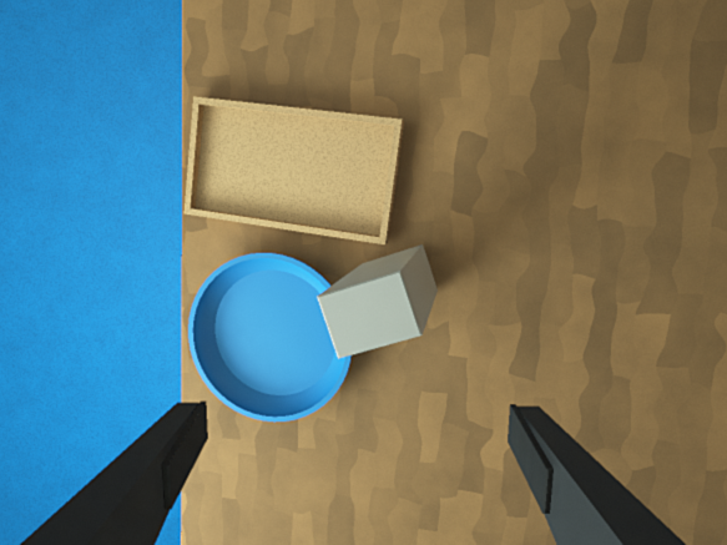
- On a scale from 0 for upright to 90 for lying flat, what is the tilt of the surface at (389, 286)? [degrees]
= 90
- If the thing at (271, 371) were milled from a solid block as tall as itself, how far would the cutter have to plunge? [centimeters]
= 1.4
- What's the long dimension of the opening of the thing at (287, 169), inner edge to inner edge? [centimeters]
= 14.5
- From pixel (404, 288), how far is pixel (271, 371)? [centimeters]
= 18.6
